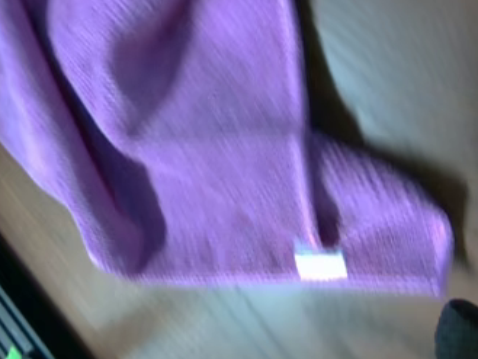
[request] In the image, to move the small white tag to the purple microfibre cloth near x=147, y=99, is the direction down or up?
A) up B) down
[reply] A
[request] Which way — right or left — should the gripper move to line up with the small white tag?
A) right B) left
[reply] A
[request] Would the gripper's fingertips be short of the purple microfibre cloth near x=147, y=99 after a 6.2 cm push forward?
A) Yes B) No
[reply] A
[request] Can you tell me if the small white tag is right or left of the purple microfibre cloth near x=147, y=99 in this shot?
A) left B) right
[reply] B
